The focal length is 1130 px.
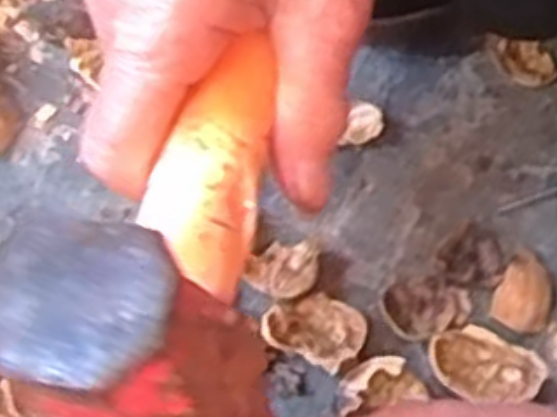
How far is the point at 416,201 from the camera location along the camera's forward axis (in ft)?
1.214

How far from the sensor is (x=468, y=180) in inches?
14.63

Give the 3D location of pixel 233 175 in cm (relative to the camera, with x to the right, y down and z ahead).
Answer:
(-1.1, -0.8, 26.8)

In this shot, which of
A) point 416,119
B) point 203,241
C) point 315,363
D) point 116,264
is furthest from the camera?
point 416,119

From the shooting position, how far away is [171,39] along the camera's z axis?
256 mm

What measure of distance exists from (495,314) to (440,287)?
0.019 m

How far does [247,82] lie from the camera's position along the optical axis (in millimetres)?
277

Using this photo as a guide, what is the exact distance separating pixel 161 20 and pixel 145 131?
2.7 cm

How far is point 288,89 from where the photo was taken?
0.917 feet

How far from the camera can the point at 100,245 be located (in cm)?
21.9

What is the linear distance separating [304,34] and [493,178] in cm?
12.2

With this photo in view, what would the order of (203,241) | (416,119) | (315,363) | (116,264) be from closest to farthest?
1. (116,264)
2. (203,241)
3. (315,363)
4. (416,119)

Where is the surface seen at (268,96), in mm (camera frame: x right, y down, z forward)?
(-2, -28, 280)

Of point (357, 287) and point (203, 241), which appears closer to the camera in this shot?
point (203, 241)

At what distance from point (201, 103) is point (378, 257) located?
0.367 ft

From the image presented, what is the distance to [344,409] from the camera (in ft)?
1.097

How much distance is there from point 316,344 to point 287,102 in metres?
0.096

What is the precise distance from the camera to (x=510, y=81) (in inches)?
15.07

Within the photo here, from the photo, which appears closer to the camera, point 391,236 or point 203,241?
point 203,241

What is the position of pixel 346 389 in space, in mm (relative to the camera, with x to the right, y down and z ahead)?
(20, 54, 336)

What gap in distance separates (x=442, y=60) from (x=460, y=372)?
112 mm

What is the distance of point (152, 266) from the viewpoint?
0.697ft
